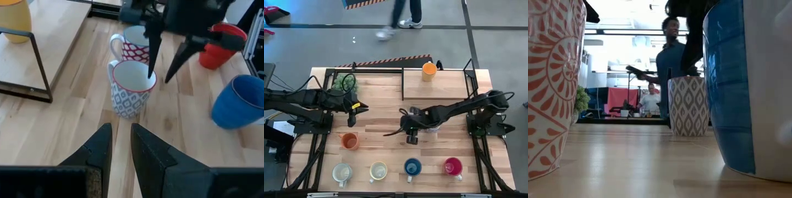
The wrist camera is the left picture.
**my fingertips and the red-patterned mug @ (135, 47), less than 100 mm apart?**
No

